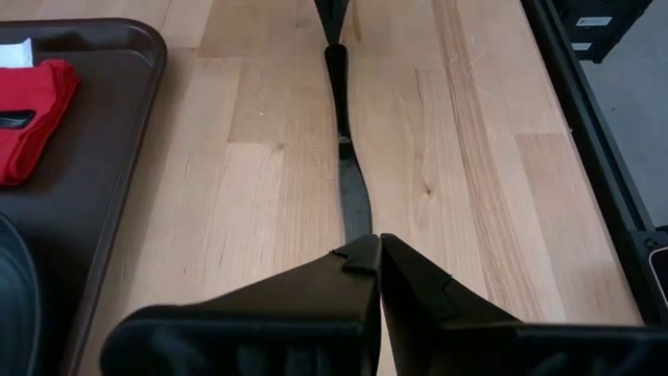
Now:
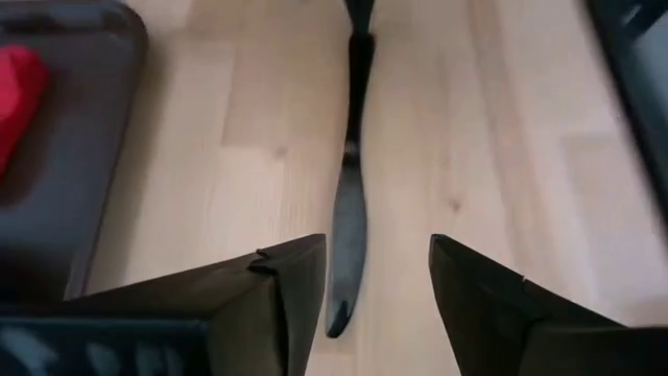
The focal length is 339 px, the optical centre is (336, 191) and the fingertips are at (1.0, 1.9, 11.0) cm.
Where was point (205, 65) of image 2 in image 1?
[214, 78]
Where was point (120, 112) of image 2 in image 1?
[143, 113]
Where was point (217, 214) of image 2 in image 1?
[224, 197]
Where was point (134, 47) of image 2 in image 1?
[155, 63]
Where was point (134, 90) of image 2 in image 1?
[153, 97]
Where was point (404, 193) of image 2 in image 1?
[386, 179]
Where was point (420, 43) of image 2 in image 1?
[397, 58]
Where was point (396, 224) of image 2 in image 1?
[379, 204]
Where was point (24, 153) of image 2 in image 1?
[55, 147]
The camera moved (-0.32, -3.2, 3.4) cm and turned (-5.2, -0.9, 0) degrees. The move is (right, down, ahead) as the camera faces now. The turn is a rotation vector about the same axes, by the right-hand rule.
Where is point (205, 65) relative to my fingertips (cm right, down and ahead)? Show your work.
Match in image 1: (214, 78)
Lens distortion: small
Corrected for the turn = (214, 78) rotated by (5.2, 0.9, 0) degrees = (216, 43)
Disparity in y = 43 - 65 = -22 px
Pixels from centre = 43 - 191 = -148 px
Depth = (focal length × move down - pixels from centre × move ahead) / disparity = (339 × (-3.2) - (-148) × 3.4) / (-22) = (-1084.8 - (-503.2)) / (-22) = -581.6 / (-22) = 26.4 cm
Right of the camera ≈ -10.4 cm
Down from the camera ≈ -9.9 cm
From the fingertips = (right, down, depth) - fingertips = (-10.4, -9.9, 26.4) - (1.0, 1.9, 11.0) = (-11.4, -11.8, 15.4) cm
Between the fingers? no
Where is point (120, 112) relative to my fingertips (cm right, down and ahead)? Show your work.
Match in image 1: (143, 113)
Lens distortion: small
Corrected for the turn = (143, 113) rotated by (5.2, 0.9, 0) degrees = (145, 81)
Disparity in y = 81 - 112 = -31 px
Pixels from centre = 81 - 191 = -110 px
Depth = (focal length × move down - pixels from centre × move ahead) / disparity = (339 × (-3.2) - (-110) × 3.4) / (-31) = (-1084.8 - (-374)) / (-31) = -710.8 / (-31) = 22.9 cm
Right of the camera ≈ -14.8 cm
Down from the camera ≈ -5.4 cm
From the fingertips = (right, down, depth) - fingertips = (-14.8, -5.4, 22.9) - (1.0, 1.9, 11.0) = (-15.8, -7.3, 11.9) cm
Between the fingers? no
